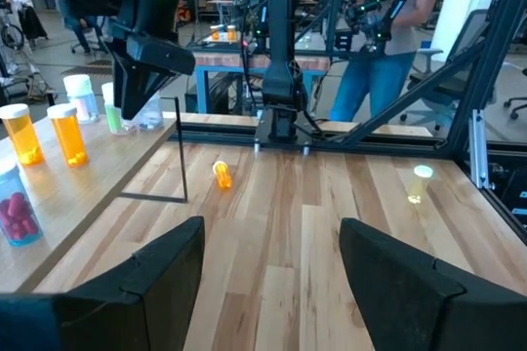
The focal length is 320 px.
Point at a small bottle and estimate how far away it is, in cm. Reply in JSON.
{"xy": [15, 116], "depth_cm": 31.9}
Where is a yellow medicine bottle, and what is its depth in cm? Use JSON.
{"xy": [62, 112], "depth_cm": 31.8}
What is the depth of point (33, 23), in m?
4.59
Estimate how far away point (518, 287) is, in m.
0.39
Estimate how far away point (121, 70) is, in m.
0.35
